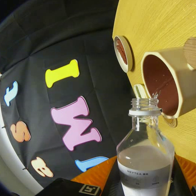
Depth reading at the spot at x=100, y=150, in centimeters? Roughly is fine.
77 cm.
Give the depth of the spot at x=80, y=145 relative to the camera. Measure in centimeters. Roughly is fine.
79 cm.
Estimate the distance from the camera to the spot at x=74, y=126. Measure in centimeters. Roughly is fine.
82 cm.
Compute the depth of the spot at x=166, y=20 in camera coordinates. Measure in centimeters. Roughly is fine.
18 cm.
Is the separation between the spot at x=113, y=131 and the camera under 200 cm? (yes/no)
Yes.
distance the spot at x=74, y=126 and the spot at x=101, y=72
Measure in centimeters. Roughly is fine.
45 cm.
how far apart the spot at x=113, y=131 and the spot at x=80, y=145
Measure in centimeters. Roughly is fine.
27 cm.
